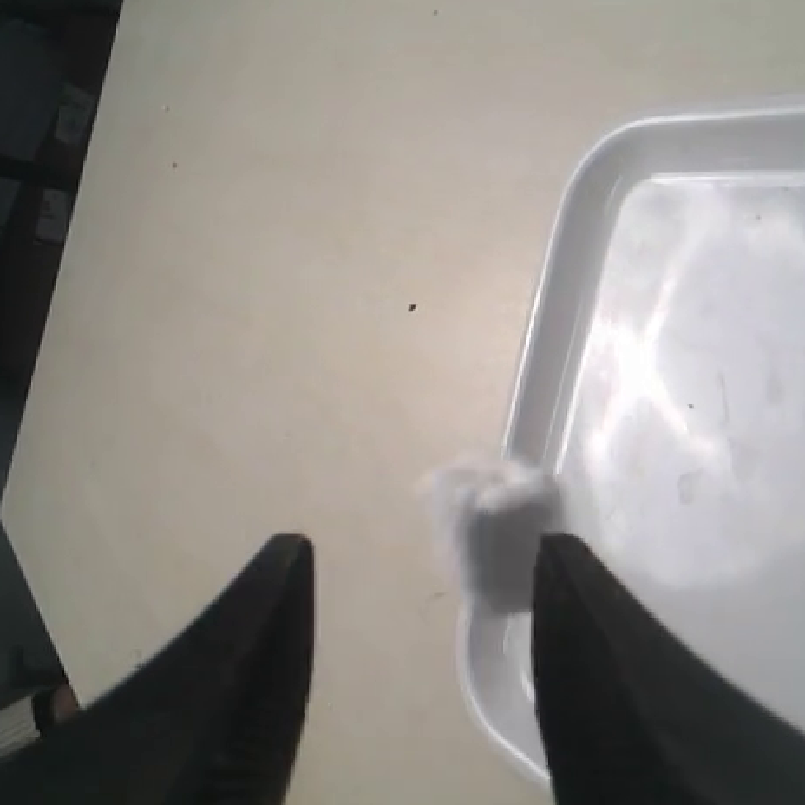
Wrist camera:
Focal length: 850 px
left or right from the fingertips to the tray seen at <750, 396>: right
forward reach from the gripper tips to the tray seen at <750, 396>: 9.8 cm
